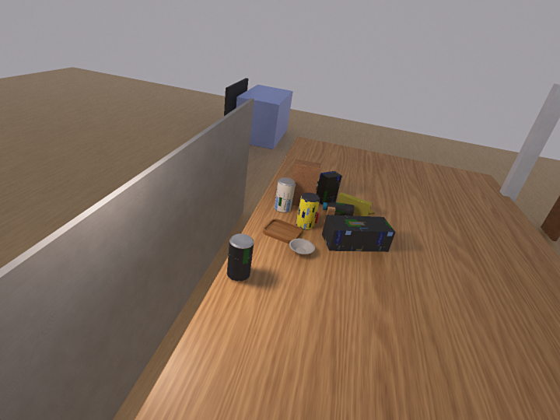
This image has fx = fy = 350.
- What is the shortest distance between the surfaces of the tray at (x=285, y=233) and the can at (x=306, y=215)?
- about 1.0cm
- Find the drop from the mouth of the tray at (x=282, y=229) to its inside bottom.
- about 0.9cm
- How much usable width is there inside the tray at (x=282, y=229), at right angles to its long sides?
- about 8.8cm
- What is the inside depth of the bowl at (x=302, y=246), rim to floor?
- about 1.9cm
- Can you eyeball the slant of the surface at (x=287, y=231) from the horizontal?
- about 0°
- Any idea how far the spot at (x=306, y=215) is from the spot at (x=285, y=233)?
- about 10.1cm
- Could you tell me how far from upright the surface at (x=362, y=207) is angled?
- about 1°
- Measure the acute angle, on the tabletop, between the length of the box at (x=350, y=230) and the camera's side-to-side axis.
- about 9°
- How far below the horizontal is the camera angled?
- about 30°
